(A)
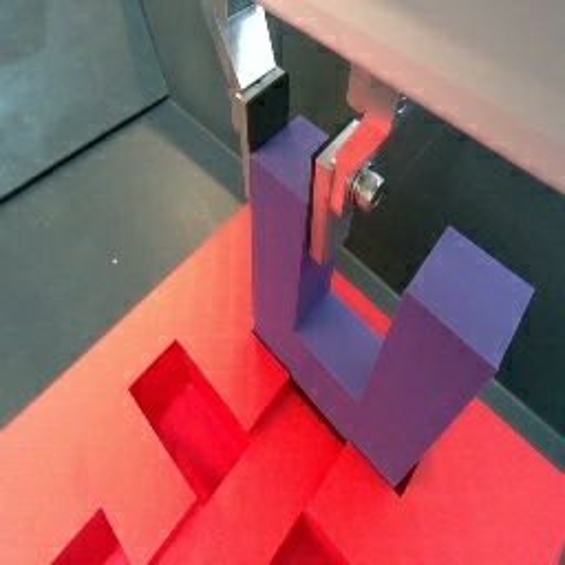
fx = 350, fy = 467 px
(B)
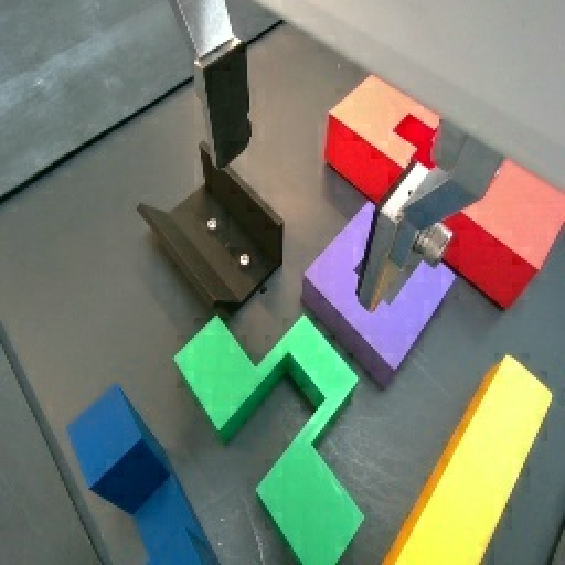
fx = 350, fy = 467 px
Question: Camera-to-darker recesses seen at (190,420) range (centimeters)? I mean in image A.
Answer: 23.2 cm

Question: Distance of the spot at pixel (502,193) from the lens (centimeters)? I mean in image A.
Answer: 21.9 cm

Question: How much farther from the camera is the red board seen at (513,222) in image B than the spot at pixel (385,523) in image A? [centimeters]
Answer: 14.6 cm

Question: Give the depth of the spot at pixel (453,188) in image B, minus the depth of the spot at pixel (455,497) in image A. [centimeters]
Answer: -7.4 cm

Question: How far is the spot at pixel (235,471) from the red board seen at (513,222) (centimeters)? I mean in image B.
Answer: 29.2 cm

